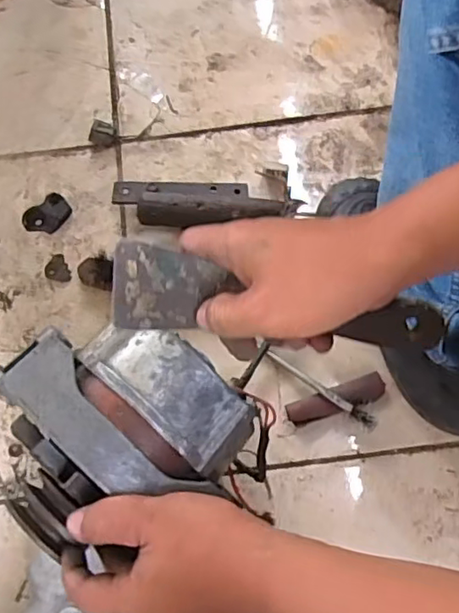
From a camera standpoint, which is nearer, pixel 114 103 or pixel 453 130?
pixel 453 130

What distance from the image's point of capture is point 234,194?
675 mm

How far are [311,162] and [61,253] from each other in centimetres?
31.9

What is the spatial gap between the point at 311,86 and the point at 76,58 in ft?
1.043

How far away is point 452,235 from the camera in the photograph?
0.281m

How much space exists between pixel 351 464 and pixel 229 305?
0.325 m

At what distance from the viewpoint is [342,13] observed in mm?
797

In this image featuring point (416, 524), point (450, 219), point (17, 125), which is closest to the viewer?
point (450, 219)

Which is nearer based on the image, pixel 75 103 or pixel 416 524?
pixel 416 524

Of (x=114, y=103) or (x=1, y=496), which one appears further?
(x=114, y=103)

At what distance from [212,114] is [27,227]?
0.273m

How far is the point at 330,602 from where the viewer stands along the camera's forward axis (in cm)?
28.2

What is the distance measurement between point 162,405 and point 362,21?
654 mm

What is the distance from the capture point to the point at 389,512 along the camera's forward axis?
0.573 metres

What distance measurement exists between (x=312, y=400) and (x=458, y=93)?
0.326 metres

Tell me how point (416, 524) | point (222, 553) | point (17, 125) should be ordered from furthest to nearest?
1. point (17, 125)
2. point (416, 524)
3. point (222, 553)

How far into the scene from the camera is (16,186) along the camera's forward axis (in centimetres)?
69.2

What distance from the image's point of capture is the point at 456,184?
0.280 meters

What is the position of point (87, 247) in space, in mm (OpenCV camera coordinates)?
(-165, -70, 669)

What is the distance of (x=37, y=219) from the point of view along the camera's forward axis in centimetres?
67.2

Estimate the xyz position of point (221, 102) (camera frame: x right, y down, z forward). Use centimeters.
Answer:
(-1.1, -26.6, 74.2)

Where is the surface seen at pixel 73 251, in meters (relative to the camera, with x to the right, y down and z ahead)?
(-0.181, -0.065, 0.667)

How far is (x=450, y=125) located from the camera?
1.297 feet
